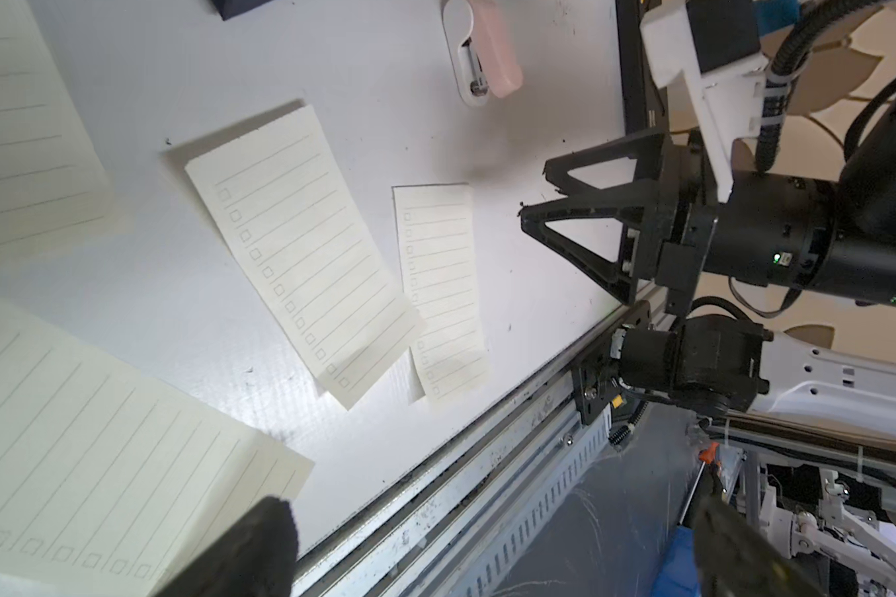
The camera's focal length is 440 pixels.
- How far off is the pink stapler at (484, 60) from the fingertips in each gripper direction?
- To get to the pink stapler at (484, 60): 0.6 cm left, 7.1 cm up and 26.4 cm forward.
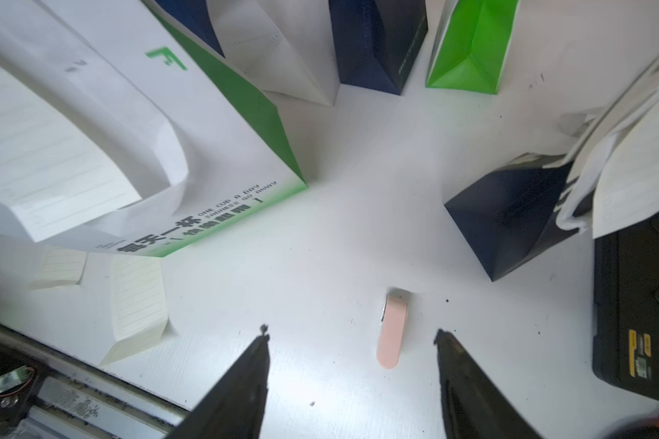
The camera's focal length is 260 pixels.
- How far off is the green-and-white paper carrier bag at (175, 126) from the fingertips in each gripper direction?
- To get to the green-and-white paper carrier bag at (175, 126): 11.2 cm left, 5.6 cm up and 10.3 cm forward.
